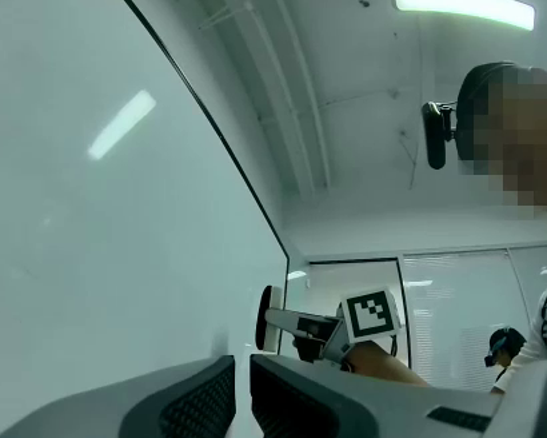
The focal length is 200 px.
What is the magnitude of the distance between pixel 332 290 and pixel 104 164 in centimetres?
205.9

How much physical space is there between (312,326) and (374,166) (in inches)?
110.52

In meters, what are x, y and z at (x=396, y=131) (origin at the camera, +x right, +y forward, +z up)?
(1.446, 2.242, 1.054)

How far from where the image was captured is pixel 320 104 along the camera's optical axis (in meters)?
2.098

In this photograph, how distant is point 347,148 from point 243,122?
1.351m

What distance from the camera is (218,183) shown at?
1.391 feet

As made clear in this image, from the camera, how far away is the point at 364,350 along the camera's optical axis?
0.237 m

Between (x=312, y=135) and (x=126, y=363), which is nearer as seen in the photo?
(x=126, y=363)

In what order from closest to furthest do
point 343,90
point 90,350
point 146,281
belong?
point 90,350, point 146,281, point 343,90

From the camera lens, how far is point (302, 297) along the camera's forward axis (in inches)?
69.76

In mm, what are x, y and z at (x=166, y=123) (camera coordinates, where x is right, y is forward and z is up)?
(-170, 301, 166)

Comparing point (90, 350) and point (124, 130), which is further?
point (124, 130)

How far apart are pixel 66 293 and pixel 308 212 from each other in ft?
8.474

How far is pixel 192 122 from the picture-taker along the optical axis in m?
0.373

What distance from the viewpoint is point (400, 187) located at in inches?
97.00

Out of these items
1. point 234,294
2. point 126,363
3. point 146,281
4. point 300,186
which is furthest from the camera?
point 300,186

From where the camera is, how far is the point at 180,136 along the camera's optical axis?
332mm

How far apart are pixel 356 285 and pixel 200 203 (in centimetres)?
193.4

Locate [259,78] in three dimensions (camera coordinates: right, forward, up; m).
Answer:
(-0.092, 1.865, 1.390)

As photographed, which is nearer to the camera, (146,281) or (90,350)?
(90,350)

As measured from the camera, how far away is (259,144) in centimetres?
212.3

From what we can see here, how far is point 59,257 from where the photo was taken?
12.3 cm

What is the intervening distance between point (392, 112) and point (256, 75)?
57.85 inches
